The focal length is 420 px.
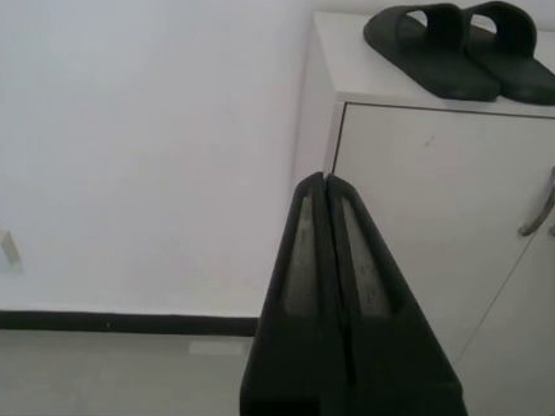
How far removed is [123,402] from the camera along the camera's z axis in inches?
37.26

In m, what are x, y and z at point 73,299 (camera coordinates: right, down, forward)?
(-0.478, 0.213, 0.983)

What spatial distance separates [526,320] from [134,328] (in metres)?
0.86

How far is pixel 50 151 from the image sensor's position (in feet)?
2.42

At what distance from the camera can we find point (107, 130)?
2.350ft

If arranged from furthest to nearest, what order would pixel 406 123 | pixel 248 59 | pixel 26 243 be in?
pixel 26 243, pixel 248 59, pixel 406 123

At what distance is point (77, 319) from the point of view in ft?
3.32

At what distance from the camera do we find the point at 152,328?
104.4cm

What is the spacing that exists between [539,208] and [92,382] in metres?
0.97

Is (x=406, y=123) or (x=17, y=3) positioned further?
(x=17, y=3)

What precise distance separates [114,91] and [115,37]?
0.09 metres

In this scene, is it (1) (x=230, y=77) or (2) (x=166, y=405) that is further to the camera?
(2) (x=166, y=405)

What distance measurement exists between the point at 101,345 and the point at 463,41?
1.00m

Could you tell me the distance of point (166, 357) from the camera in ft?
3.34

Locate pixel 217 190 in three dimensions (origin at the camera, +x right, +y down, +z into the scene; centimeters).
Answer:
(-11.4, -3.3, 79.5)

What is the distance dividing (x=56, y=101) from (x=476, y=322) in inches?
29.07

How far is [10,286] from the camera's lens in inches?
37.40

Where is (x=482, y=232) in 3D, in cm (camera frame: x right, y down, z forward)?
(23.9, 2.9, 47.5)

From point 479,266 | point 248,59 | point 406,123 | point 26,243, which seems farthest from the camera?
point 26,243

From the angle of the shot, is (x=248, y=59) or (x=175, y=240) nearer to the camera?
(x=248, y=59)

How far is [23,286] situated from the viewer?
95.1 cm

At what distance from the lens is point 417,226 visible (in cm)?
46.4

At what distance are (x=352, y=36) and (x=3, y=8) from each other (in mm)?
500
